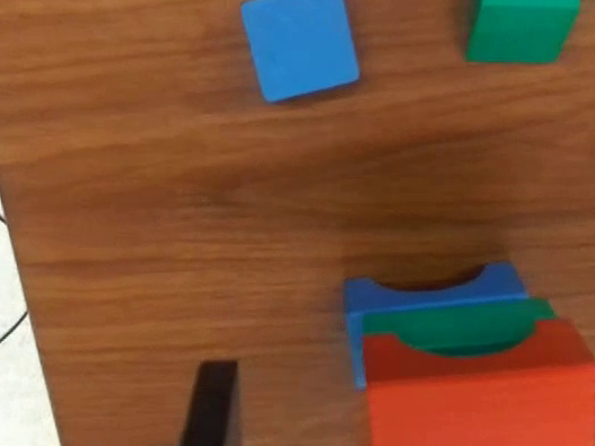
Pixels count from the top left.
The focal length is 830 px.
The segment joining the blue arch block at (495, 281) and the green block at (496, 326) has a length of 3.4 centimetres.
